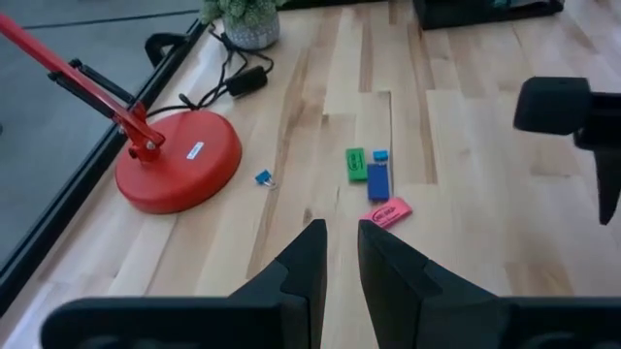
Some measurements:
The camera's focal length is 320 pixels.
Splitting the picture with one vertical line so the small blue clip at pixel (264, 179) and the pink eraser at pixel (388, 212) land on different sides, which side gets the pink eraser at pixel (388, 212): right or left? Right.
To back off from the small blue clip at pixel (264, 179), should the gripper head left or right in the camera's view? Right.
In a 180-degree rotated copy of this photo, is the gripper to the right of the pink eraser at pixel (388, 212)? Yes.
